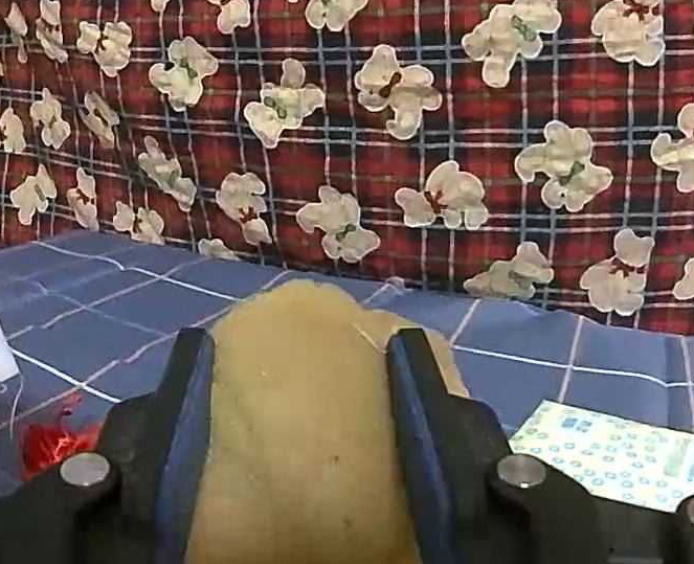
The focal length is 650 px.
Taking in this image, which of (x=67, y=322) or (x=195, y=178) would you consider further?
(x=195, y=178)

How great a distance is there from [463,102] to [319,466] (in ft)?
1.41

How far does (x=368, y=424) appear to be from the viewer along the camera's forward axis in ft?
0.33

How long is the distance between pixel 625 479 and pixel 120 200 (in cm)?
60.4

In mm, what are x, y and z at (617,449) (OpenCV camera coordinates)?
(107, 69, 234)

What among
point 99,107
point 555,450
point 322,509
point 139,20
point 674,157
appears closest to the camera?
point 322,509

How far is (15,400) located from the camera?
340 mm

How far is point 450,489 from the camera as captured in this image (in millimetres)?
82

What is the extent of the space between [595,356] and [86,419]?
0.34m

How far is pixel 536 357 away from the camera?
44.1cm

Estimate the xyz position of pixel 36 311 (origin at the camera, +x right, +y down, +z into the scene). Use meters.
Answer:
(-0.240, 0.029, 0.461)

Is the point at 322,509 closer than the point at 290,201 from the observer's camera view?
Yes

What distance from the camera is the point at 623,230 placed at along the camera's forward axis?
476 millimetres

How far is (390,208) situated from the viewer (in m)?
0.54

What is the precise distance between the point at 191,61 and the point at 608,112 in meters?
0.37

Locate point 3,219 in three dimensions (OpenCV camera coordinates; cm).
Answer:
(-44.8, -7.1, 75.6)

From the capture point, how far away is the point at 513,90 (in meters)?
0.46

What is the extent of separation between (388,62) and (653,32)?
0.691 ft

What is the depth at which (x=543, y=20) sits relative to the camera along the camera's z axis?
1.424 ft

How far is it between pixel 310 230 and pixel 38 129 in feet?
1.28

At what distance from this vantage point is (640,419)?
360 millimetres

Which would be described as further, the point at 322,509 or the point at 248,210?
the point at 248,210

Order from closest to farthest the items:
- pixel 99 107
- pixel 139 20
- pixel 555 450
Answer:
pixel 555 450 → pixel 139 20 → pixel 99 107
